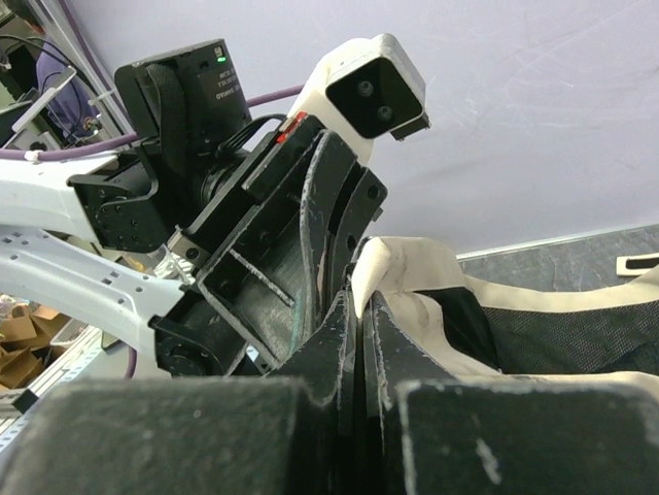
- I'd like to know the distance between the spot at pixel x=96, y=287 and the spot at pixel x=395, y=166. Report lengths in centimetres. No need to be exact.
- The distance of the spot at pixel x=96, y=287 from the spot at pixel x=395, y=166 is about 39 cm.
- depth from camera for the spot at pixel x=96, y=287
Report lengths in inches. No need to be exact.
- From where the picture was taken, the spot at pixel x=96, y=287 is about 16 in away.
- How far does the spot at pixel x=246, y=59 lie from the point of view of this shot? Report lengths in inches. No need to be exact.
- In camera coordinates, the spot at pixel x=246, y=59 has a depth of 24 in.
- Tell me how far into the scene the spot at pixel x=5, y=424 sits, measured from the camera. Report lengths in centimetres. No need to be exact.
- Along the camera's viewing axis, the spot at pixel x=5, y=424 is 71 cm out.
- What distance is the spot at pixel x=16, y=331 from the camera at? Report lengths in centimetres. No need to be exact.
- The camera is separated from the spot at pixel x=16, y=331 by 263 cm.
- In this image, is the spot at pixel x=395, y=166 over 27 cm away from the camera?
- yes
